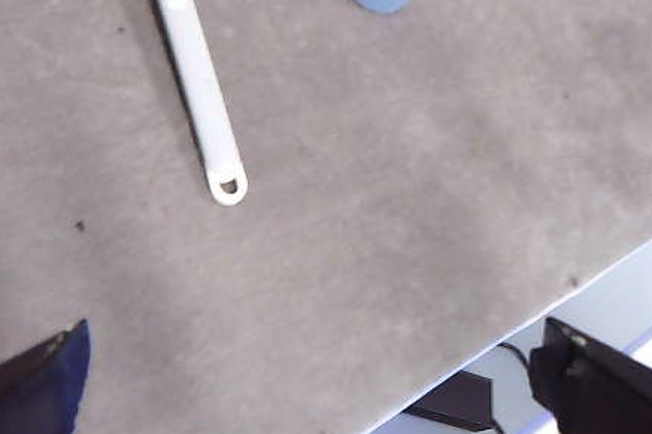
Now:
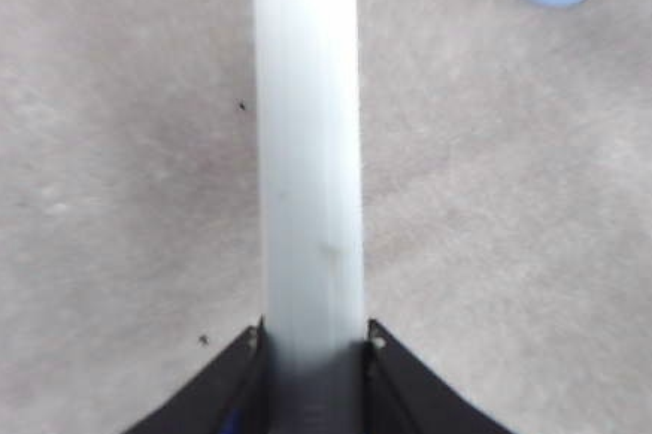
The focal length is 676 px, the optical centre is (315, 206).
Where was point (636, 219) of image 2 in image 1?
[433, 172]
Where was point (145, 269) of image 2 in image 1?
[23, 154]
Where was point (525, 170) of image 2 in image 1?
[357, 125]
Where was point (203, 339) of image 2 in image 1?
[82, 223]
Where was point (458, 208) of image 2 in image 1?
[307, 144]
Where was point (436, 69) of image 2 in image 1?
[289, 36]
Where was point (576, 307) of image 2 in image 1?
[394, 230]
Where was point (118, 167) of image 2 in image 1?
out of view
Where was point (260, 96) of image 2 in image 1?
moved
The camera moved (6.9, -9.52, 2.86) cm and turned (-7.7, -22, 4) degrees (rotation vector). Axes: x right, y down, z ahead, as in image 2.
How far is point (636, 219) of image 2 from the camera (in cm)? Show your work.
Match in image 1: (433, 172)
Lens distortion: small
Without the rotation = (433, 172) rotated by (7.7, 22, -4) degrees = (734, 46)
Disparity in y = 46 - 219 = -173 px
Pixels from centre = 46 - 206 = -160 px
Depth = (focal length · move down - pixels from centre · move ahead) / disparity = (676 · (-9.52) - (-160) · 2.86) / (-173) = (-6435.52 - (-457.6)) / (-173) = -5977.92 / (-173) = 34.6 cm
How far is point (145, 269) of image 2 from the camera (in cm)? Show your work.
Match in image 1: (23, 154)
Lens distortion: small
Without the rotation = (23, 154) rotated by (7.7, 22, -4) degrees = (291, 79)
Disparity in y = 79 - 269 = -190 px
Pixels from centre = 79 - 206 = -127 px
Depth = (focal length · move down - pixels from centre · move ahead) / disparity = (676 · (-9.52) - (-127) · 2.86) / (-190) = (-6435.52 - (-363.22)) / (-190) = -6072.3 / (-190) = 32.0 cm
